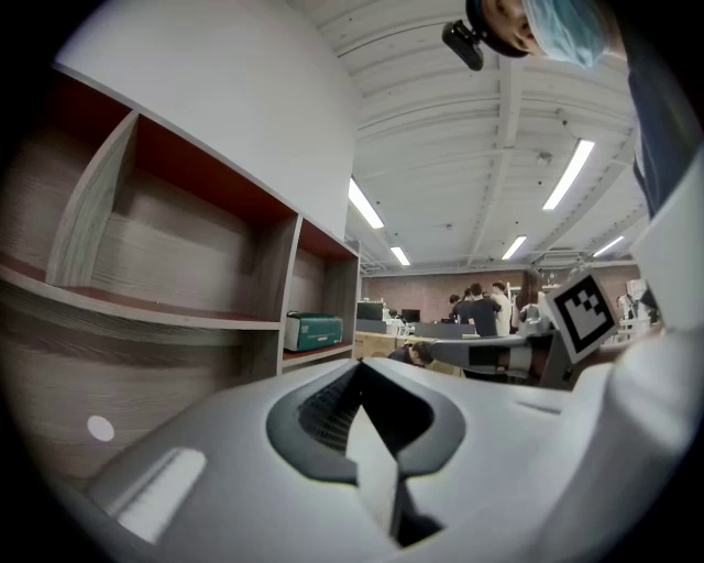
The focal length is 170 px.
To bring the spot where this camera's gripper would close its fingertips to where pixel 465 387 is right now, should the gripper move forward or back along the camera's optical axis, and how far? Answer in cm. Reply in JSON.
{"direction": "back", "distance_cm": 5.0}

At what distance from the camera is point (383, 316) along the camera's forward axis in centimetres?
267.5

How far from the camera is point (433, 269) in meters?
4.519

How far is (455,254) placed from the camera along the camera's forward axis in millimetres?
4000

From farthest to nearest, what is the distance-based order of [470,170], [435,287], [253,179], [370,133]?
[435,287], [470,170], [370,133], [253,179]

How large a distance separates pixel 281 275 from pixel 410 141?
2.086 m

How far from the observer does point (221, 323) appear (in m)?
0.169

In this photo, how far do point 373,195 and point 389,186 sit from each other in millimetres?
310

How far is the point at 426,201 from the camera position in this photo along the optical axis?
2409mm

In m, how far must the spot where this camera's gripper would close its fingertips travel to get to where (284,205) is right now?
0.277

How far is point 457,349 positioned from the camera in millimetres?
135

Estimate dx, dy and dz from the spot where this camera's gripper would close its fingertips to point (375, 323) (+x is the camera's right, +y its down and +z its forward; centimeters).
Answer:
(32.0, 59.4, 227.5)

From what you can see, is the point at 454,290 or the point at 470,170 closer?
the point at 470,170

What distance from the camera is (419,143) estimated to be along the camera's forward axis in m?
1.471

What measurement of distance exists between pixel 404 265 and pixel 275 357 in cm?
490.1

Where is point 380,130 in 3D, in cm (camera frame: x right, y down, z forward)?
(28.2, -159.0, 139.3)

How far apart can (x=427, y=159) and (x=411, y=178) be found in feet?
1.259

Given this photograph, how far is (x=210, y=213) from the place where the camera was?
25.3 cm

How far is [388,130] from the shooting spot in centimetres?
138.2

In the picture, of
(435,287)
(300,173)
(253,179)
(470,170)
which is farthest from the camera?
(435,287)

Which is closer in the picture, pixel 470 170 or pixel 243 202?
pixel 243 202

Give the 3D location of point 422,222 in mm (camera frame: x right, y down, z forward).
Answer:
(1345, -1112, 2978)

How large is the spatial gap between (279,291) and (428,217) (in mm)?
3154

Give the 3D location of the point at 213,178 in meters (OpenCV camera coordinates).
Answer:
(-0.216, -0.158, 0.188)

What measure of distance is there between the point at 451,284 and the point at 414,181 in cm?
338.9

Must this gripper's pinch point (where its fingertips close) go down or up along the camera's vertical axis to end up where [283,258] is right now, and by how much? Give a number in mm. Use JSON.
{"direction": "up", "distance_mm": 92}

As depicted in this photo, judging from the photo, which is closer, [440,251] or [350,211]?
[350,211]
